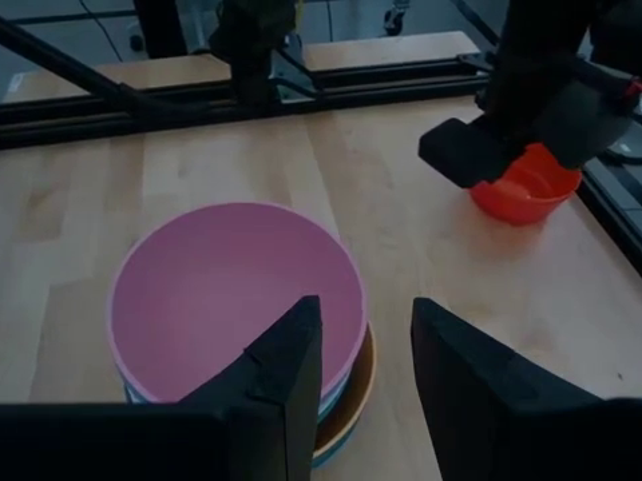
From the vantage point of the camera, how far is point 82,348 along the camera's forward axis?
0.398 metres

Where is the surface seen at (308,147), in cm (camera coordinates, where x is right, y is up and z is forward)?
(-1.7, 12.2, 57.6)

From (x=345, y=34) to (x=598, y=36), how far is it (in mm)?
2180

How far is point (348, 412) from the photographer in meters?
0.276

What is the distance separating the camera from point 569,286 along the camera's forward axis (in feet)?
1.469

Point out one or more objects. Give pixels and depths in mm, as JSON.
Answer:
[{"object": "pink bowl", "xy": [238, 294], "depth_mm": 317}]

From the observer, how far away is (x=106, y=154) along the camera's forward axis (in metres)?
0.561

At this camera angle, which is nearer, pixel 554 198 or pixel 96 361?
pixel 96 361

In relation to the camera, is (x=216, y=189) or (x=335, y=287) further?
(x=216, y=189)

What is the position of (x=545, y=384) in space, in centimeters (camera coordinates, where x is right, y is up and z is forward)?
(3.3, -2.1, 6.3)

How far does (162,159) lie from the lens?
0.558 meters

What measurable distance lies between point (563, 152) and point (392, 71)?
0.384 metres

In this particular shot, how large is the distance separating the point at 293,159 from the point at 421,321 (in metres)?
0.488

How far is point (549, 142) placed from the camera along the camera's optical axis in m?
0.340

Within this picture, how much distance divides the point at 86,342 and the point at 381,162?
0.390 meters

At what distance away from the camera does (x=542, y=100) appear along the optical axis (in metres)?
0.330

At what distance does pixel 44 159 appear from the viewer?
1.819 ft

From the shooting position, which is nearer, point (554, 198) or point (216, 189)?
point (554, 198)
